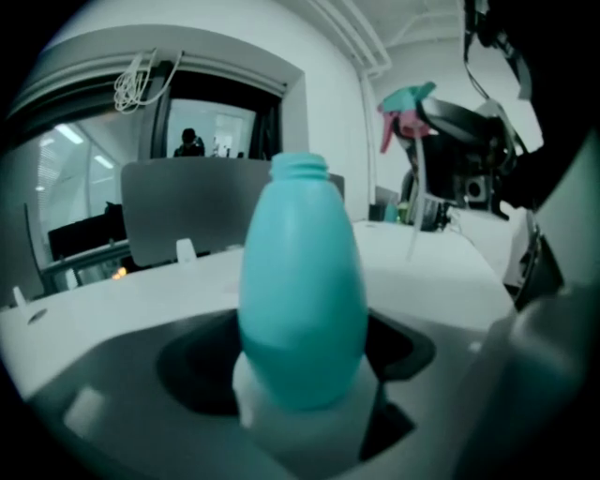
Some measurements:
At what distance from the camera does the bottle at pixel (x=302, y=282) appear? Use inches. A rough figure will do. 2
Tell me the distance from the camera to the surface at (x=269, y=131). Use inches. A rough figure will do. 33
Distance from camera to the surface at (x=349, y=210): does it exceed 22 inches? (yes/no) yes
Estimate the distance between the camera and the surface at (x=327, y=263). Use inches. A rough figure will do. 2
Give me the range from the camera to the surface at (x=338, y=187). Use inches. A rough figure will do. 25
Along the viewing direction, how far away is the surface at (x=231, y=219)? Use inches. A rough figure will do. 14
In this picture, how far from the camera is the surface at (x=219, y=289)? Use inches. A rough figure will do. 8
